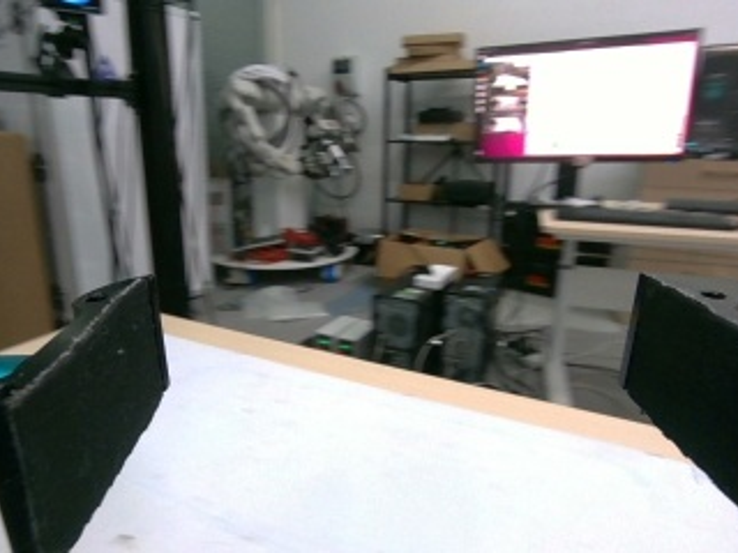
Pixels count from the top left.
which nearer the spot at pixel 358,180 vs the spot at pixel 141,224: spot at pixel 141,224
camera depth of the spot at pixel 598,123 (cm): 160
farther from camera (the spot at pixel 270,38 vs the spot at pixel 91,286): spot at pixel 270,38
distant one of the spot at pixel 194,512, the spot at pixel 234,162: spot at pixel 234,162
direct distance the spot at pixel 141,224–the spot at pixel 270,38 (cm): 267
